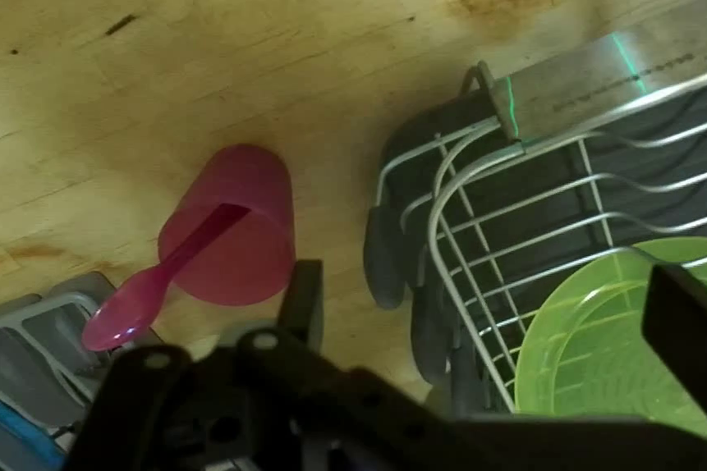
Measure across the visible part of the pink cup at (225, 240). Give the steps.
Physical span ≈ 9.6 cm
Edge pixels: (223, 149), (227, 305)
Apparent span = sqrt((227 - 223)^2 + (305 - 149)^2) = 156 px
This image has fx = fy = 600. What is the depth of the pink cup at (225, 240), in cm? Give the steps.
Depth = focal length * physical span / apparent span = 600 * 9.6 / 156 = 36.9 cm
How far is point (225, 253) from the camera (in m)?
0.364
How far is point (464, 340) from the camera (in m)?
0.357
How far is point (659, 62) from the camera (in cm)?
26.5
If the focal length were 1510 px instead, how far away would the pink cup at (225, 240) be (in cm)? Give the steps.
Depth = focal length * physical span / apparent span = 1510 * 9.6 / 156 = 92.9 cm
